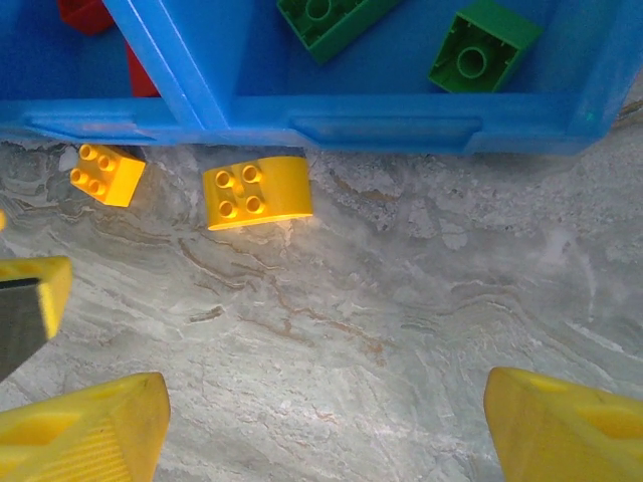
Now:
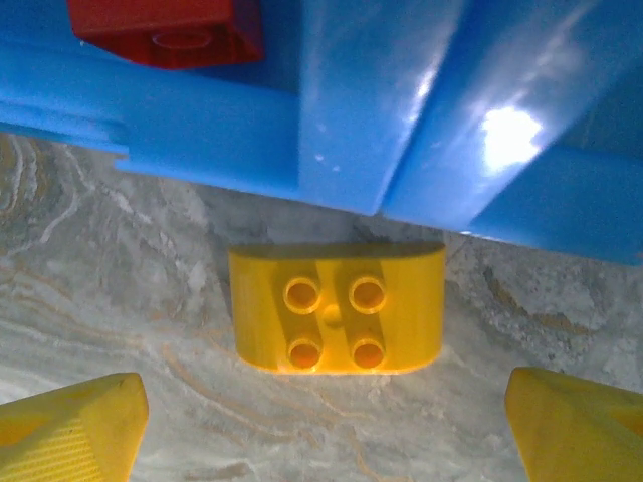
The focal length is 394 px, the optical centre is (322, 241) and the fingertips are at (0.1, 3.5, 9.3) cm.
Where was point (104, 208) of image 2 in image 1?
[155, 170]
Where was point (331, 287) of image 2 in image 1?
[238, 175]
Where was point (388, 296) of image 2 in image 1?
[262, 175]
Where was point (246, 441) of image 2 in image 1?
[220, 291]
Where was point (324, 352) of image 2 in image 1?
[237, 209]
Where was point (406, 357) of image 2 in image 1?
[277, 209]
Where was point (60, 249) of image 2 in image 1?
[137, 194]
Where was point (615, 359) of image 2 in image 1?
[414, 213]
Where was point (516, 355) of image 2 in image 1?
[356, 219]
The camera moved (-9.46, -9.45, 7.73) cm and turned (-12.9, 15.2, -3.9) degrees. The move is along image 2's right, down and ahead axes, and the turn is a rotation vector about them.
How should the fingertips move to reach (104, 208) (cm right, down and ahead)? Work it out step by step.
In image 1: (155, 170)
Lens distortion: small
Corrected for the turn = (155, 170) rotated by (12.9, -15.2, 3.9) degrees = (1, 31)
Disparity in y = 31 - 208 = -177 px
Pixels from centre = 31 - 241 = -210 px
Depth = (focal length * move down - pixels from centre * move ahead) / disparity = (394 * (-9.45) - (-210) * 7.73) / (-177) = (-3723.3 - (-1623.3)) / (-177) = -2100 / (-177) = 11.9 cm
Right of the camera = (x - centre x) * depth / focal length = (104 - 322) * 11.9 / 394 = -6.6 cm
Down from the camera = (y - centre y) * depth / focal length = (208 - 241) * 11.9 / 394 = -1.0 cm
Offset = (right, down, depth) - fingertips = (-6.6, -1.0, 11.9) - (0.1, 3.5, 9.3) = (-6.7, -4.5, 2.6) cm
Would the fingertips close on that exact spot? no
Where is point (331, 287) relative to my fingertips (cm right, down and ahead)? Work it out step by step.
In image 1: (238, 175)
Lens distortion: small
Corrected for the turn = (238, 175) rotated by (12.9, -15.2, 3.9) degrees = (117, 55)
Disparity in y = 55 - 287 = -232 px
Pixels from centre = 55 - 241 = -186 px
Depth = (focal length * move down - pixels from centre * move ahead) / disparity = (394 * (-9.45) - (-186) * 7.73) / (-232) = (-3723.3 - (-1437.78)) / (-232) = -2285.52 / (-232) = 9.9 cm
Right of the camera = (x - centre x) * depth / focal length = (331 - 322) * 9.9 / 394 = 0.2 cm
Down from the camera = (y - centre y) * depth / focal length = (287 - 241) * 9.9 / 394 = 1.2 cm
Offset = (right, down, depth) - fingertips = (0.2, 1.2, 9.9) - (0.1, 3.5, 9.3) = (0.1, -2.3, 0.6) cm
Would the fingertips close on that exact spot? no
